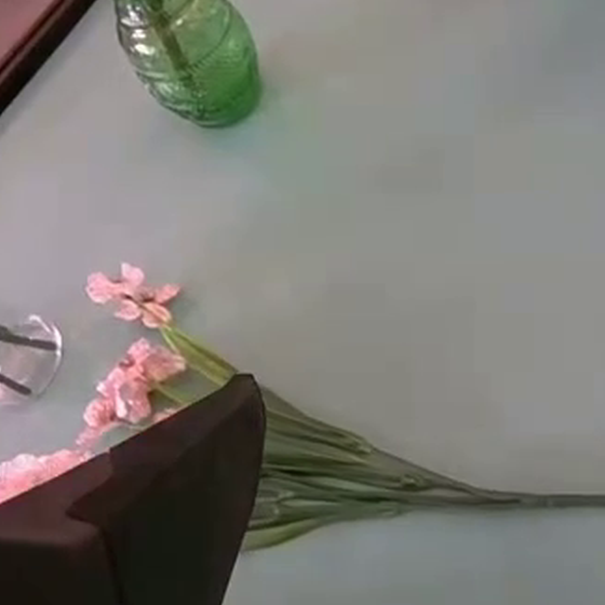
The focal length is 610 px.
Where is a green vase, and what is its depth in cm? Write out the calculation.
Position in the image: (185, 36)
Edges: (125, 52), (238, 13)
Size in the image = √((238 - 125)² + (52 - 13)²) = 120 px
Physical size ≈ 6.9 cm
Distance = focal length · physical size / size in the image = 610 · 6.9 / 120 = 35.1 cm
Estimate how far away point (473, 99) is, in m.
0.359
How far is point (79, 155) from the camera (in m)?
0.418
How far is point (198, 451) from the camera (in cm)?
7.7
